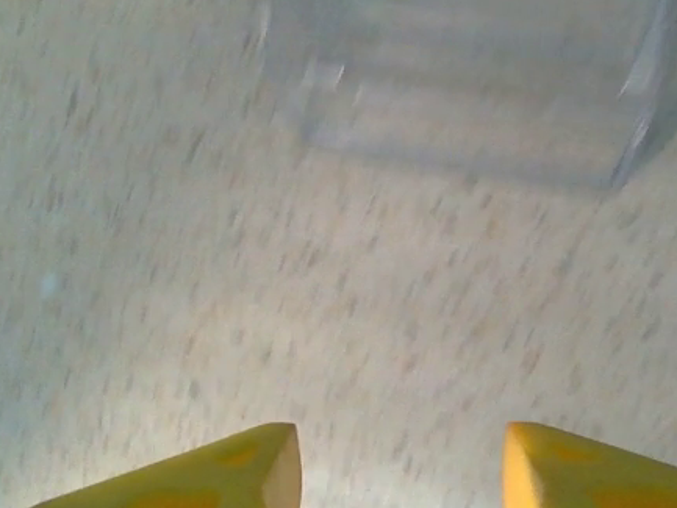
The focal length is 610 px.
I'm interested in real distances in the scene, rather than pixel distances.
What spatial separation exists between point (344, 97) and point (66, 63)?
113mm

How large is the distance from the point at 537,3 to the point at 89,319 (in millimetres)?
197

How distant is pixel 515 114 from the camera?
19.0 centimetres

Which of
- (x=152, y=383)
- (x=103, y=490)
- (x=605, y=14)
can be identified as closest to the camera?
(x=103, y=490)

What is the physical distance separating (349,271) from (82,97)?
124 mm

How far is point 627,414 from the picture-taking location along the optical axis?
0.19m

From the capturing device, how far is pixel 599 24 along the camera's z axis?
181 millimetres

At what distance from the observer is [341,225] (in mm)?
210

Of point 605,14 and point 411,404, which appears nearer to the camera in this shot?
point 605,14

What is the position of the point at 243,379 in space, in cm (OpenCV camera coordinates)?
(-3.4, 4.4, 22.4)

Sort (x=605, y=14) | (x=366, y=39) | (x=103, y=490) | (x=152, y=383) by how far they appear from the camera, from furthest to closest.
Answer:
1. (x=152, y=383)
2. (x=366, y=39)
3. (x=605, y=14)
4. (x=103, y=490)

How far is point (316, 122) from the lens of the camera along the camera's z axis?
8.30 inches

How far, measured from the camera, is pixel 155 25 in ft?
0.75

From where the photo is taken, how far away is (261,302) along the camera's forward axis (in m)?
0.22

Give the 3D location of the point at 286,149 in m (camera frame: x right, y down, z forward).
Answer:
(-0.018, -0.037, 0.215)

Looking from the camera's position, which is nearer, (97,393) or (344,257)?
(344,257)

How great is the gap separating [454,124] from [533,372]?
8.4 centimetres

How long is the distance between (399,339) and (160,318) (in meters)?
0.09

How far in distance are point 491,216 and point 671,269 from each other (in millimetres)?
57

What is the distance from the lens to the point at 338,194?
210mm

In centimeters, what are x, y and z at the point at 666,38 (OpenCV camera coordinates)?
(10.0, -6.6, 17.5)

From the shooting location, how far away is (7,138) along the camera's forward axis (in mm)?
250
